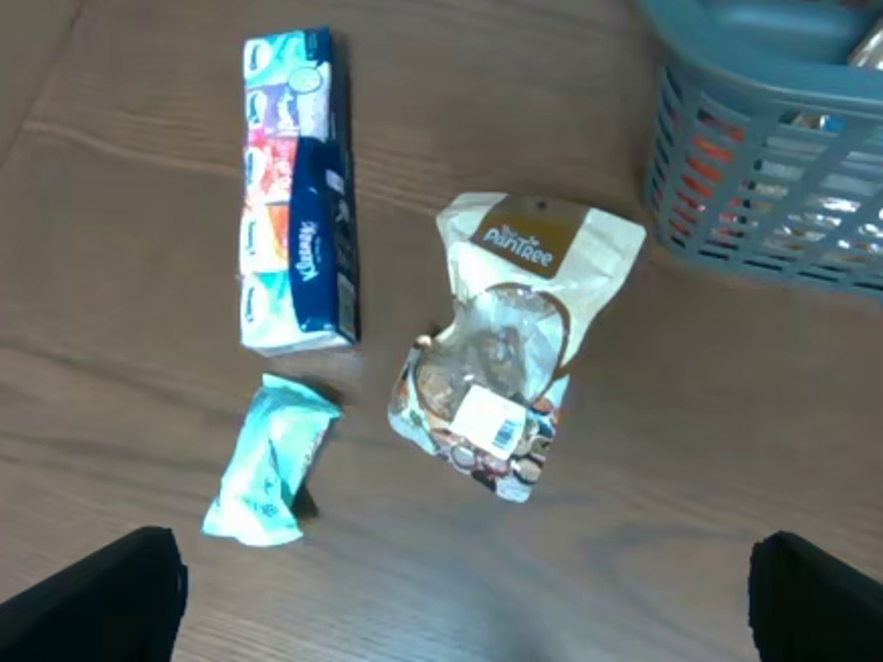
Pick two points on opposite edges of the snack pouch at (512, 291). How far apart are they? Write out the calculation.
Actual span ≈ 20.5 cm
Endpoints: (440, 457), (553, 200)
Span in pixels = √((553 - 440)² + (457 - 200)²) = 281 px
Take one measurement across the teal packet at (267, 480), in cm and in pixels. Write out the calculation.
Actual span ≈ 11.7 cm
Endpoints: (246, 543), (300, 384)
Span in pixels = √((300 - 246)² + (543 - 384)²) = 168 px
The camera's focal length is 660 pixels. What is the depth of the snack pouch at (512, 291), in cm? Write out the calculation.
Depth = focal length × actual span / span in pixels = 660 × 20.5 / 281 = 48.1 cm
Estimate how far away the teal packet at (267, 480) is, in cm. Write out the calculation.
Depth = focal length × actual span / span in pixels = 660 × 11.7 / 168 = 46.0 cm
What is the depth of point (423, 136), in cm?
56.4
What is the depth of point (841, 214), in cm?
34.7
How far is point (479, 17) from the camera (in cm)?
59.4
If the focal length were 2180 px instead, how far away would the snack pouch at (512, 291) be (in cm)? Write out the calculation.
Depth = focal length × actual span / span in pixels = 2180 × 20.5 / 281 = 159.0 cm
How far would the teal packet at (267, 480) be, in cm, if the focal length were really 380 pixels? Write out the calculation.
Depth = focal length × actual span / span in pixels = 380 × 11.7 / 168 = 26.5 cm
